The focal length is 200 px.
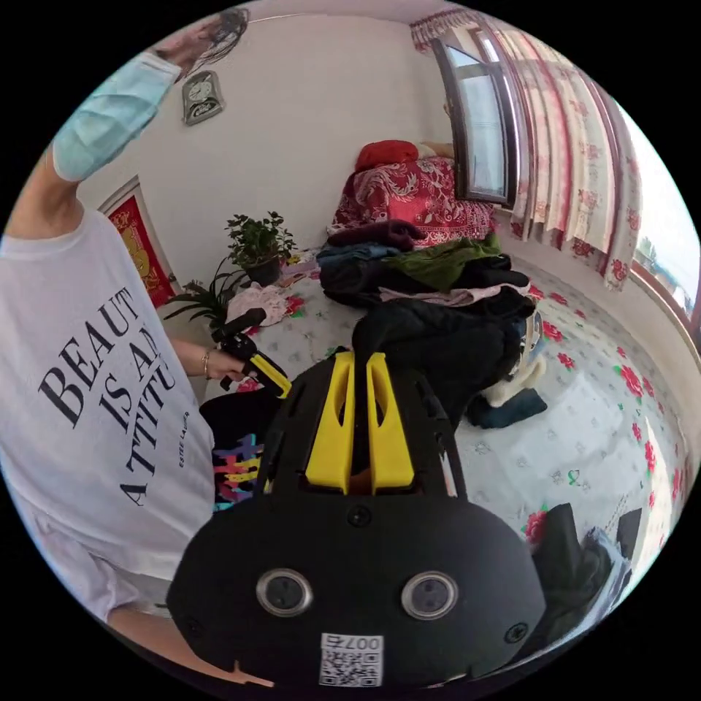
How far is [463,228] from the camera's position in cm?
125.0

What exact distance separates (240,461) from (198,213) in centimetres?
178.0

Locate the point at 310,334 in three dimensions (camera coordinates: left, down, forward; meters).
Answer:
(0.154, -0.087, 0.824)

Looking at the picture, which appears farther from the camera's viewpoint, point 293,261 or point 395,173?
point 293,261

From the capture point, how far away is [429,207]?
3.762 ft

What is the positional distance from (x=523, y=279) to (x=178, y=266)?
2.147 m

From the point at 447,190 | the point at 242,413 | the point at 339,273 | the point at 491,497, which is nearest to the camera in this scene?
the point at 491,497

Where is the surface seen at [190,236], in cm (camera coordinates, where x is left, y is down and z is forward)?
(126.6, -96.2, 118.4)

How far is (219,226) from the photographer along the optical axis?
4.080 feet

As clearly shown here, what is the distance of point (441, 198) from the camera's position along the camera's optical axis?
111.5cm

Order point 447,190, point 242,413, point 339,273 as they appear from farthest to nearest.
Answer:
point 447,190, point 339,273, point 242,413

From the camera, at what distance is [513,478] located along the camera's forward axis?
0.342 m

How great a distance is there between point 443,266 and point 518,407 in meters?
0.438

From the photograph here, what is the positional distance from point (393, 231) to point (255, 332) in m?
0.713

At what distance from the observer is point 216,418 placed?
1.771ft

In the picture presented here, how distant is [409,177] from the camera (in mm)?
1015

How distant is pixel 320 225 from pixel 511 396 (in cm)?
176.9

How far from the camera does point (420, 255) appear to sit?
0.543m

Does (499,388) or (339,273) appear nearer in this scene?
(499,388)

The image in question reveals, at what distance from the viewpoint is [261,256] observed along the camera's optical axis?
43.21 inches

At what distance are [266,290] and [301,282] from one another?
255mm

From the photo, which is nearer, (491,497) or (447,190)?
(491,497)

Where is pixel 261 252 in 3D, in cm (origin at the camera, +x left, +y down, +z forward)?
(53.6, -63.6, 109.7)
